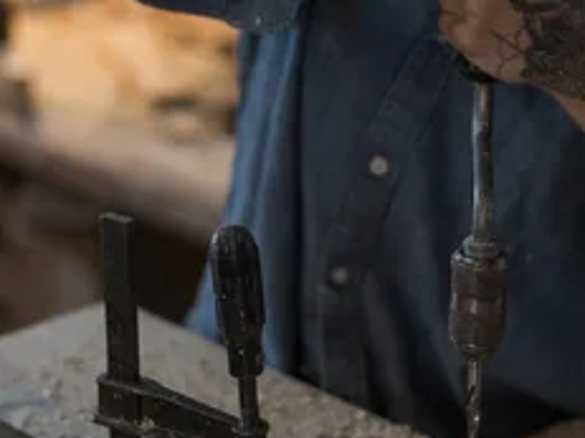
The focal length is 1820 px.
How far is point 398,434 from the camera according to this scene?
5.32ft

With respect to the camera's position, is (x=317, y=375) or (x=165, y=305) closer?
(x=317, y=375)

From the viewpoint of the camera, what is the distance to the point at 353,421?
1646 millimetres

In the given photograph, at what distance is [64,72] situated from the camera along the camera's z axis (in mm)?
3516

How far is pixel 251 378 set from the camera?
4.61 ft

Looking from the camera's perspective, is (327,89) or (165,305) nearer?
(327,89)

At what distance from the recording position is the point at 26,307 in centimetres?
357

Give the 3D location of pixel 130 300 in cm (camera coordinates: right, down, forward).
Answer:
(-13, 6, 145)

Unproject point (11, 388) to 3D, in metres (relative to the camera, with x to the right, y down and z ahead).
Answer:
(-0.25, 0.15, 1.69)

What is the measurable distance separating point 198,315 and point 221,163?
1088 mm

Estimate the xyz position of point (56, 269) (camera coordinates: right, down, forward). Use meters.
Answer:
(-0.44, 0.09, 3.50)

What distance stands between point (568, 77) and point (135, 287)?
1.34ft

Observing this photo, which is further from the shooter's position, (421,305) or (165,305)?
(165,305)

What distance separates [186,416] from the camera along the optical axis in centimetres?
146

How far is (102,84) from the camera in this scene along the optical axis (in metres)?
3.46

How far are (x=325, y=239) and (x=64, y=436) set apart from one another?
1.10 feet

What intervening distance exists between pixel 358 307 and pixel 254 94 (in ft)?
0.82

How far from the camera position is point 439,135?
1735 millimetres

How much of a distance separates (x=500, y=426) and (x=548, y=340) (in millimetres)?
113

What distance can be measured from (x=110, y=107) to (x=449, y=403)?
64.9 inches

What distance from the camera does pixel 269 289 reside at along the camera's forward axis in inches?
72.7
